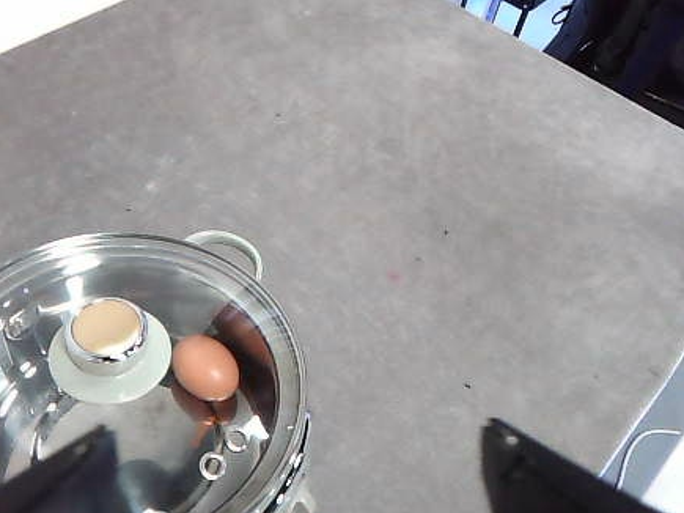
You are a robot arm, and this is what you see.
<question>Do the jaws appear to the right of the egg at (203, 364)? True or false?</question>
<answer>True</answer>
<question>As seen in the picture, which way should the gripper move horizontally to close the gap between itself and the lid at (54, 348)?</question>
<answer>Left</answer>
